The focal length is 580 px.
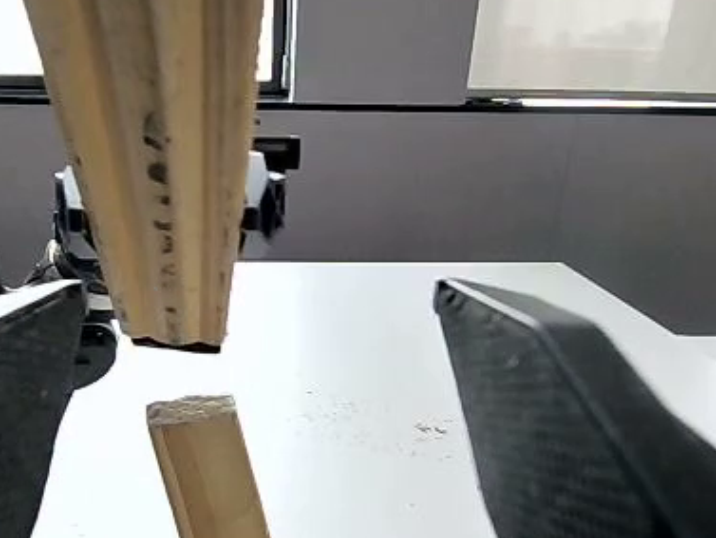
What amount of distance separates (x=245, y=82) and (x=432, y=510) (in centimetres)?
45.8

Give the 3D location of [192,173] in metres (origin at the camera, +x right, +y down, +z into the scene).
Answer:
(-0.034, -0.019, 0.114)

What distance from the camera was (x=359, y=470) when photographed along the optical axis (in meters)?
0.524

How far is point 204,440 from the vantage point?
5.40 inches

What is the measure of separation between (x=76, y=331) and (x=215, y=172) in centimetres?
4.1

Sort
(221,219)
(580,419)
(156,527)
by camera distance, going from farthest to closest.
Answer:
1. (156,527)
2. (221,219)
3. (580,419)

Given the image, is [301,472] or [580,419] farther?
[301,472]

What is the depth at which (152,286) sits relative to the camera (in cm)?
14.3

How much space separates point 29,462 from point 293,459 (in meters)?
0.476

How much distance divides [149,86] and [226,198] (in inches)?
1.21

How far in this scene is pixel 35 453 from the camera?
79mm

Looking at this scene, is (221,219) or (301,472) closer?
(221,219)

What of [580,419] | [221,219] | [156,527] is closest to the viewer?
[580,419]

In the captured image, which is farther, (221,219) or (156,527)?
(156,527)

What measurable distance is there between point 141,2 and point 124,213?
50 millimetres

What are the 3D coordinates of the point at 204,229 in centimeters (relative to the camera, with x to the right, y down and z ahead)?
(-3.5, -0.9, 12.7)

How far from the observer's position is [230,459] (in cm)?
14.1

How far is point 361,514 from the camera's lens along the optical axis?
18.74 inches

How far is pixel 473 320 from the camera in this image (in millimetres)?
96

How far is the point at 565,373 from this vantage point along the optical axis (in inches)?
2.77

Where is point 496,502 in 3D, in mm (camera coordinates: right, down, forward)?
(20, 35, 90)

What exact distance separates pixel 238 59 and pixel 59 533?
0.452 meters

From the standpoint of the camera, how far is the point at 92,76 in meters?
0.097
